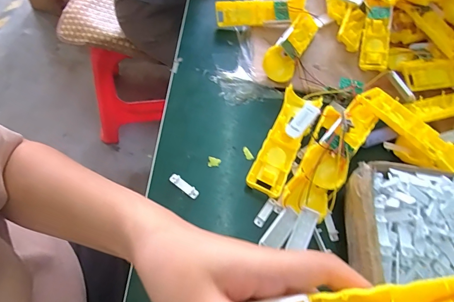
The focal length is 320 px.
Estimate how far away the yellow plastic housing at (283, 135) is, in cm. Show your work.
Edge pixels: (303, 99), (262, 192)
True span ≈ 13.2 cm
Span in the image = √((303 − 262)² + (192 − 99)²) = 102 px
Distance from the camera = focal length × true span / span in the image = 320 × 13.2 / 102 = 41.4 cm
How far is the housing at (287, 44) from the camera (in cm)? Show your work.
Edge pixels: (307, 12), (271, 80)
True span ≈ 12.0 cm
Span in the image = √((307 − 271)² + (80 − 12)²) = 77 px
Distance from the camera = focal length × true span / span in the image = 320 × 12.0 / 77 = 49.9 cm
